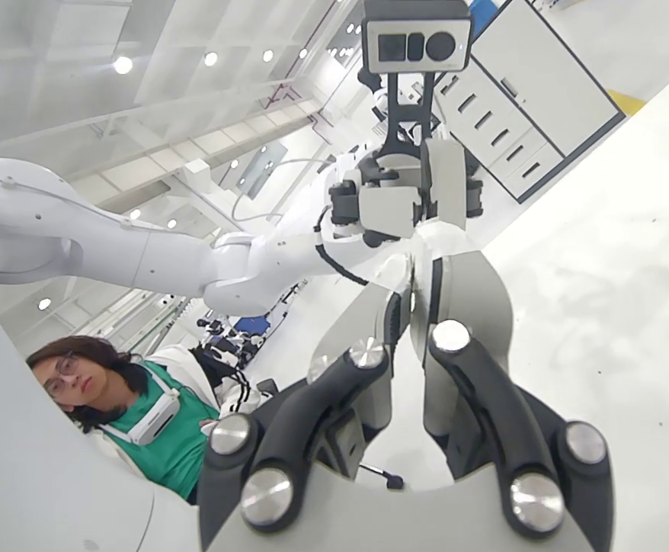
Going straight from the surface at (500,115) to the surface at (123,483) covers 189.7 centimeters.
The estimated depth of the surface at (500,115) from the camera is 163.9 centimeters.
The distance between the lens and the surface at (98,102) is 373.3 centimeters.
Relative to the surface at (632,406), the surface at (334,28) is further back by 501.1 centimeters.
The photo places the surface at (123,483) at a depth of 40.3 centimeters.
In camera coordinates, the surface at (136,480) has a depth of 43.1 centimeters.
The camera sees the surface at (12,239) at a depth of 45.6 centimeters.
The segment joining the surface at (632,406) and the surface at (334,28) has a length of 630.8 centimeters.
